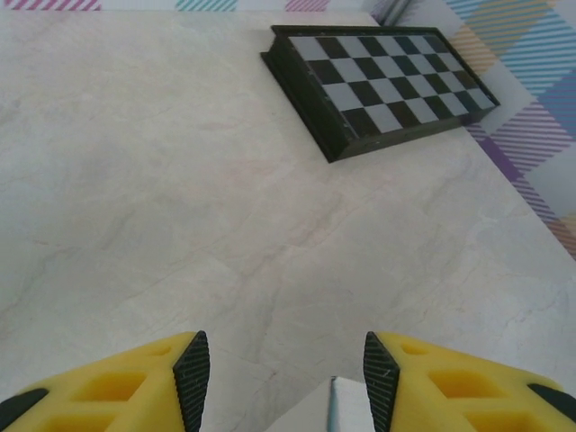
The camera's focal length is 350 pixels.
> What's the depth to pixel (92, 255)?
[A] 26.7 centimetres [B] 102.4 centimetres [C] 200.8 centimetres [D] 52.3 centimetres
A
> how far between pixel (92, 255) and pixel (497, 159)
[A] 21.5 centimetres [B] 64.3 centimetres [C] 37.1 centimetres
B
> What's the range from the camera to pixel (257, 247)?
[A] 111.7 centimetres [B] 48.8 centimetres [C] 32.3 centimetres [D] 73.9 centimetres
C
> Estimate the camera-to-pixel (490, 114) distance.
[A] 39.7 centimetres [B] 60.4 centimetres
B
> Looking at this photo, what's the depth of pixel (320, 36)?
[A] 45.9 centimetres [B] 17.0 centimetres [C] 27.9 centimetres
A
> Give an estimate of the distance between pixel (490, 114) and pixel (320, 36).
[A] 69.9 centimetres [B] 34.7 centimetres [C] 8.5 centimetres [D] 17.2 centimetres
B
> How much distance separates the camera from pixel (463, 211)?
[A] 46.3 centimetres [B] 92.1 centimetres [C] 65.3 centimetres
A
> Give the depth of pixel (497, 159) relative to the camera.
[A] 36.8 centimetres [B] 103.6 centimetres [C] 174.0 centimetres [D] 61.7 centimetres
D
